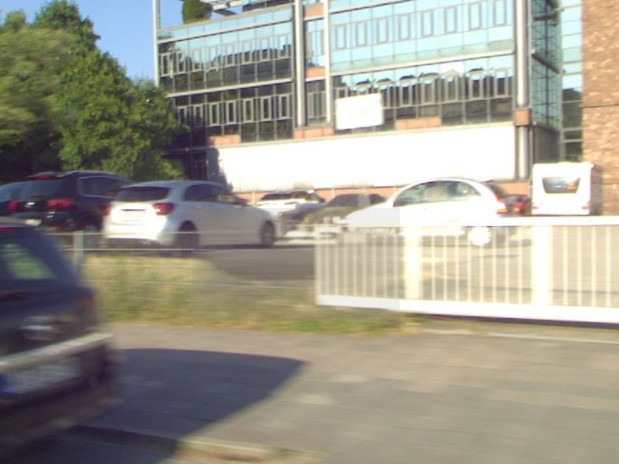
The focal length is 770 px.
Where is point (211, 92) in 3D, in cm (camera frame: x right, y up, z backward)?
(-687, 935, -5353)

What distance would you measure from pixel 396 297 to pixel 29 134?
655cm

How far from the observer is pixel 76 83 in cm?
4798

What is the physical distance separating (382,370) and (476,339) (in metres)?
1.54

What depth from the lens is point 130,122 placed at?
45759mm

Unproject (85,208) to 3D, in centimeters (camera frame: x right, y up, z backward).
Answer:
(-453, 45, -1529)

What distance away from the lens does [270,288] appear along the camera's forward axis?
10682 mm

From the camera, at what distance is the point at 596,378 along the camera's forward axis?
629 centimetres

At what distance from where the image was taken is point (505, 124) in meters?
44.1

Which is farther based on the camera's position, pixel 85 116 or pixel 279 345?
pixel 85 116

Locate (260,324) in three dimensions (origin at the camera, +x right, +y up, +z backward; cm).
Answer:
(-57, -101, -877)

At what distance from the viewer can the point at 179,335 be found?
868 centimetres

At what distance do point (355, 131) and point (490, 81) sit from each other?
36.1 meters

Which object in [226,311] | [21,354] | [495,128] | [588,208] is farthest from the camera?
[495,128]

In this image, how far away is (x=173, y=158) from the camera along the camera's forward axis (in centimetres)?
5913

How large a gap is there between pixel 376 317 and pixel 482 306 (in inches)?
44.0

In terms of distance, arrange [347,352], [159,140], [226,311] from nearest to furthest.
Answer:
1. [347,352]
2. [226,311]
3. [159,140]

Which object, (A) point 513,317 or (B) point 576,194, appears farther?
(B) point 576,194

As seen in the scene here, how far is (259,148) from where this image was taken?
170 ft

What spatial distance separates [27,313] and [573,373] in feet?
14.3

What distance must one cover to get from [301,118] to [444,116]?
9516 millimetres

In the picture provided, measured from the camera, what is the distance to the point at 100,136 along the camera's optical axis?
45.2 metres
